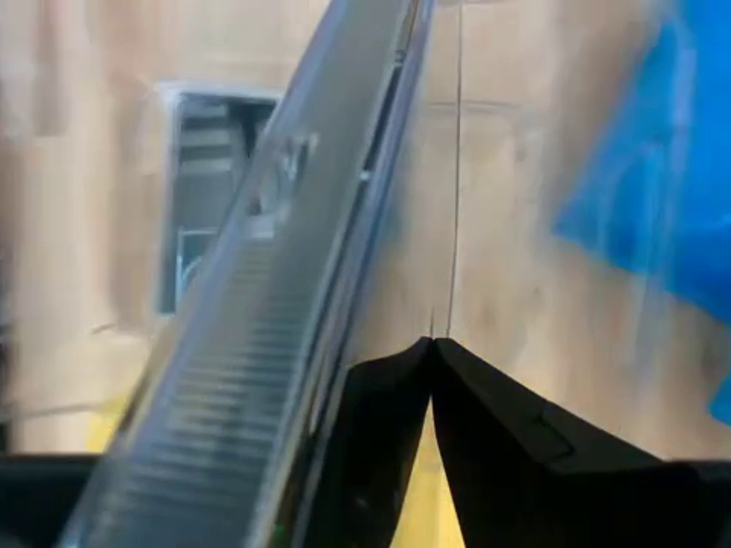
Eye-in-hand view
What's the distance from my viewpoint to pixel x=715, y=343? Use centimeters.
Roughly 25.4 centimeters.
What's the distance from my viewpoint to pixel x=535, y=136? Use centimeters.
Roughly 25.4 centimeters.
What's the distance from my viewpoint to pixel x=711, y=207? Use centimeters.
Roughly 22.9 centimeters.
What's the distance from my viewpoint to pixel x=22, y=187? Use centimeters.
Roughly 27.4 centimeters.
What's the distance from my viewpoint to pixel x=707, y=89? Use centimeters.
Roughly 22.6 centimeters.
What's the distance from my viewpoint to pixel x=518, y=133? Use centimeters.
Roughly 25.5 centimeters.
